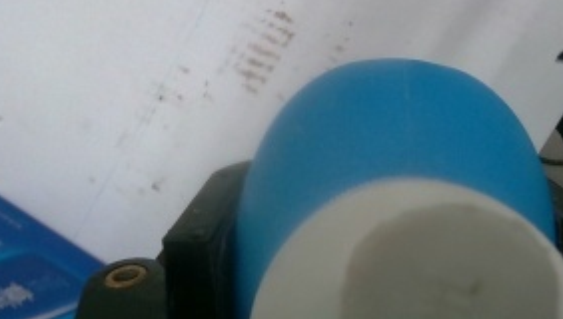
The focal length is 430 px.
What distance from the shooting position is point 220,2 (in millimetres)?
377

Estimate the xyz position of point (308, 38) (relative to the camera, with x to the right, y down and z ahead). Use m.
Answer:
(0.023, -0.101, 0.364)

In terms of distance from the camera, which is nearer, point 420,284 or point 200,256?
point 420,284

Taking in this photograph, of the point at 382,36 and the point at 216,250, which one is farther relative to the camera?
the point at 382,36

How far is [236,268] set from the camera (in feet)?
0.256

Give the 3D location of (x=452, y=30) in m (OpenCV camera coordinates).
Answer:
(0.140, -0.106, 0.343)

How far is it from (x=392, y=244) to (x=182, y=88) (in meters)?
0.351

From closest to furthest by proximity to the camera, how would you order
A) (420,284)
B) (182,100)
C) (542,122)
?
(420,284)
(542,122)
(182,100)

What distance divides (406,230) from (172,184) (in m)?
0.348

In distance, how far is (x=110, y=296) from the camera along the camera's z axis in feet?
0.223

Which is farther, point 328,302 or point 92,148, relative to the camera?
point 92,148

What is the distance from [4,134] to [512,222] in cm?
45.3

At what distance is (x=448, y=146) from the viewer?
6.4 centimetres

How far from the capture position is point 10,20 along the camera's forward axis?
16.23 inches

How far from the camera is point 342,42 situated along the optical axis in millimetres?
359

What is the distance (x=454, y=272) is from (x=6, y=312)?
30.8cm

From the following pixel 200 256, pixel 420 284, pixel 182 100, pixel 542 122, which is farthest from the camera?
pixel 182 100

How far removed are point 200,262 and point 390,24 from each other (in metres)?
0.323

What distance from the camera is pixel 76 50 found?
401 mm

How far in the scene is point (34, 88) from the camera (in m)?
0.408

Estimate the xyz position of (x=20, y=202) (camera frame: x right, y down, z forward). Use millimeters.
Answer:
(-229, 38, 411)

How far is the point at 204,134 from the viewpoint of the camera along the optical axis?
380mm
